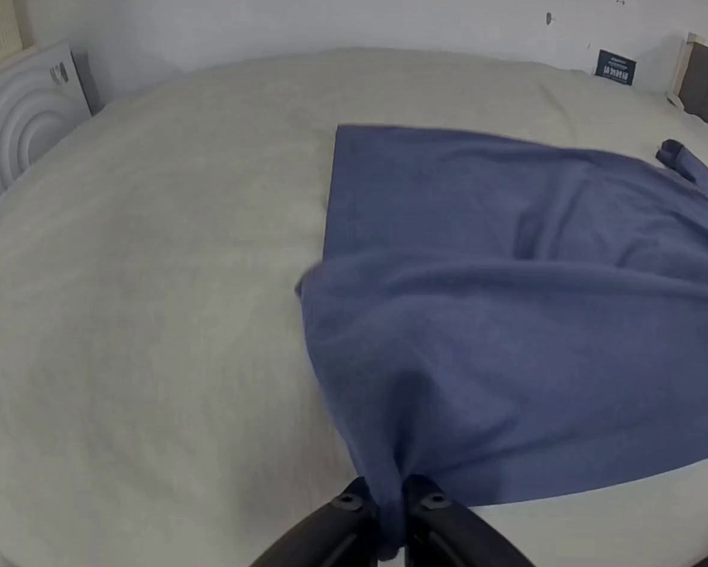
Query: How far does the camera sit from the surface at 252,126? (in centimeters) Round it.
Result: approx. 39 centimeters
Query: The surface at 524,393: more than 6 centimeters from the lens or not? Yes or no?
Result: yes
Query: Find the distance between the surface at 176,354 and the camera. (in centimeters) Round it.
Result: approx. 18 centimeters
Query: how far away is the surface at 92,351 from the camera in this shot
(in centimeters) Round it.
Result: approx. 18 centimeters
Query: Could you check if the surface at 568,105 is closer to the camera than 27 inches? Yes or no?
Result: yes
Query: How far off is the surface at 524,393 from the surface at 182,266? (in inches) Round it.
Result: approx. 9 inches
